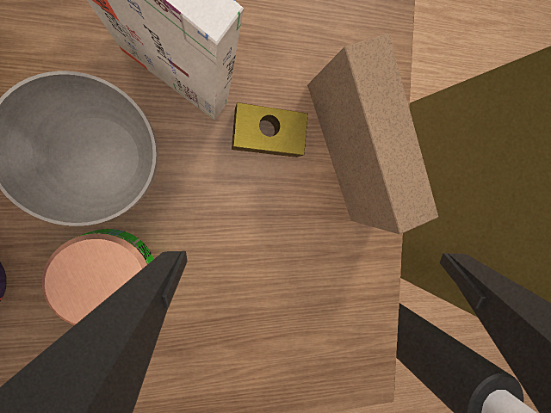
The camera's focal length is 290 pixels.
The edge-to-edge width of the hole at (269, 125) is 21 mm.
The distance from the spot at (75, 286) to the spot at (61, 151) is 121 mm.
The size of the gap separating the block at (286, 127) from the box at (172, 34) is 9 mm.
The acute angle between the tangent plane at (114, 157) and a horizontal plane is 0 deg.
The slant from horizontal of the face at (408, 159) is 0 deg.
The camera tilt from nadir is 13 deg.
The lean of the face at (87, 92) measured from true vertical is 25 deg.
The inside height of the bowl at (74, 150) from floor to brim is 47 mm.
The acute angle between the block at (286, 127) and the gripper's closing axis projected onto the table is 5 deg.
